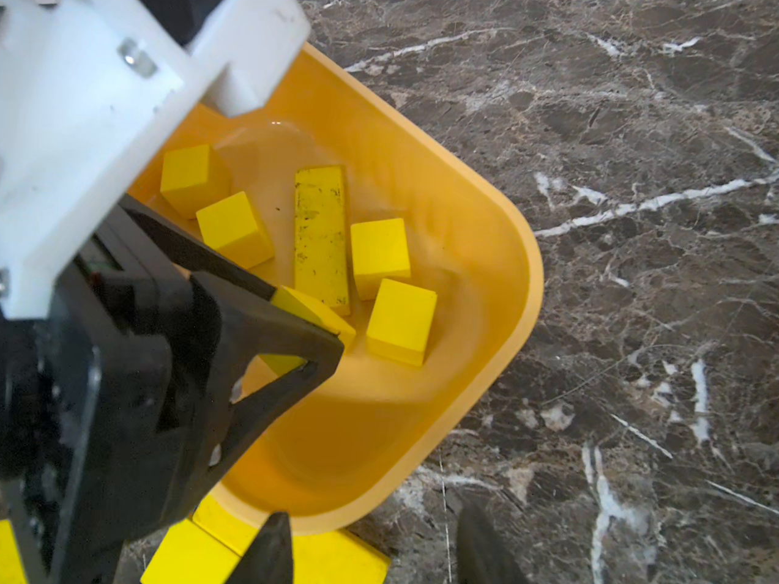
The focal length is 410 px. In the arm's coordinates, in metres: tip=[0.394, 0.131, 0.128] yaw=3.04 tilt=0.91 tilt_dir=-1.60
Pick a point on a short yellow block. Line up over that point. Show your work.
Short yellow block: at (397, 328)
Spot straight below the gripper: (397, 517)
Offset right in the picture ≈ 0.003 m
Offset up in the picture ≈ 0.077 m
Picture right, in the arm's axes = (cos(yaw), sin(yaw)) = (cos(3.04), sin(3.04)) = (-0.995, 0.101)
Picture up, in the arm's axes = (-sin(yaw), cos(yaw)) = (-0.101, -0.995)
Move = offset right × picture right + offset up × picture up = 0.003 × (-0.995, 0.101) + 0.077 × (-0.101, -0.995) = (-0.011, -0.076) m
Goal = tip + move = (0.394, 0.131) + (-0.011, -0.076) = (0.383, 0.055) m
Length of the move = √((-0.011)² + (-0.076)²) = 0.077 m
Lined up before moving (within 0.02 m)? 0.077 ≥ 0.02, so no
